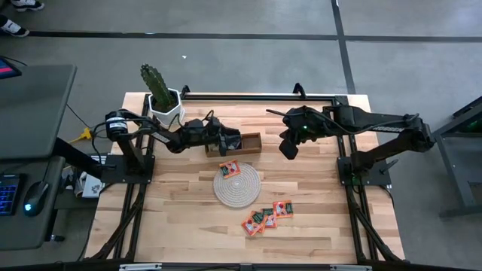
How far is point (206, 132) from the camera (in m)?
0.94
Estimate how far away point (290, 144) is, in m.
0.73
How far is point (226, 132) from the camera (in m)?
1.00
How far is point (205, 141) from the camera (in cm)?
93.3
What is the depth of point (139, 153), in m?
0.91
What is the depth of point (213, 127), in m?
0.90
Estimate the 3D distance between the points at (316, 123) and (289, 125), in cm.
8.9
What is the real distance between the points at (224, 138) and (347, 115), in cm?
46.4
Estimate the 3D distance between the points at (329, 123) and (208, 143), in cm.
47.8
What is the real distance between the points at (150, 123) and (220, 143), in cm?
26.4
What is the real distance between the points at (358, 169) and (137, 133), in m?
0.79
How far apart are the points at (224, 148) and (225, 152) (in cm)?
2.3
